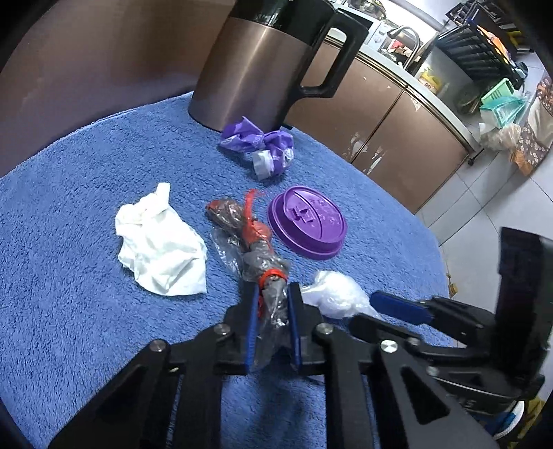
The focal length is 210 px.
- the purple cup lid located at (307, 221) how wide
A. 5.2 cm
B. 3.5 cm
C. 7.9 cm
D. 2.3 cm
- C.
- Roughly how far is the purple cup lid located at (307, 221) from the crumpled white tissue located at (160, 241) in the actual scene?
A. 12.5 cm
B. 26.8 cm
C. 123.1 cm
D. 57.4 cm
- A.
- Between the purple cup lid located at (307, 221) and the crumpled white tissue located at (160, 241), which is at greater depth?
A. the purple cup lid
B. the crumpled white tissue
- A.
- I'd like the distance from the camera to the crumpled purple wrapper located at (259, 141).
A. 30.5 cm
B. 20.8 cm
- B.
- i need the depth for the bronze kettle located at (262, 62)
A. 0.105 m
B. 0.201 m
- B.
